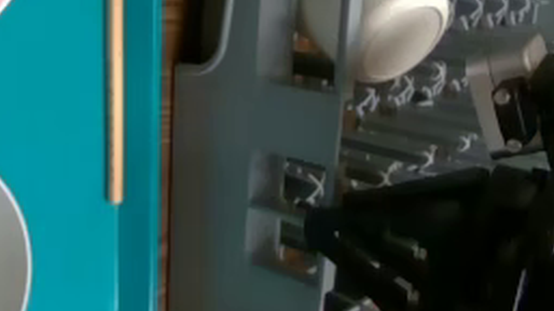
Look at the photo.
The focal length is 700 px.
Input: How far into the scene is point column 80, row 191, counting from the camera?
(A) 555 mm
(B) 921 mm
(C) 1529 mm
(D) 334 mm
Output: D
Input: Say whether point column 408, row 201 is located less than 200 mm from the camera that shot this.
(A) No
(B) Yes
Output: A
Input: What is the depth separation between point column 488, row 119 and point column 205, row 208, the farther of the two?
(A) 181 mm
(B) 118 mm
Output: B
Input: Checking: how far is point column 95, row 236 from my camera right now?
(A) 579 mm
(B) 348 mm
Output: B
Input: what's the real distance point column 488, row 119 to point column 199, row 242
(A) 69 mm
(B) 302 mm
(C) 184 mm
(D) 112 mm
Output: C
Input: From the camera's point of view, which is nearer: point column 199, row 242 or point column 311, row 130?
(A) point column 199, row 242
(B) point column 311, row 130
Output: B
Input: Length of the straight line joining point column 95, row 236 and point column 205, row 208?
(A) 29 mm
(B) 62 mm
Output: B
